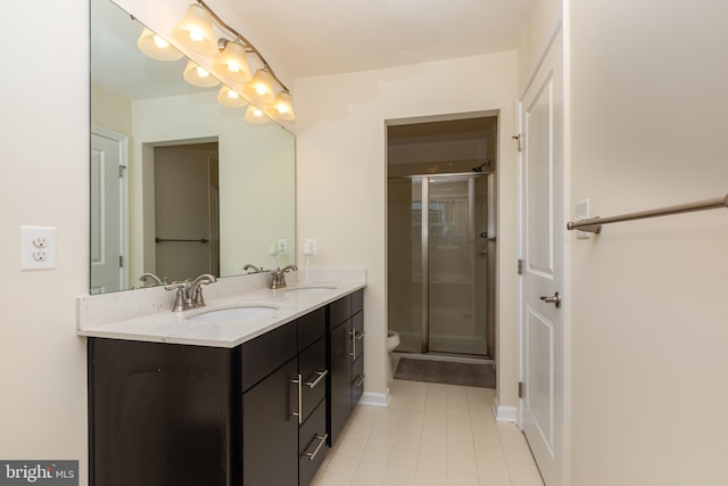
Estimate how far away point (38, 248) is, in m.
0.87
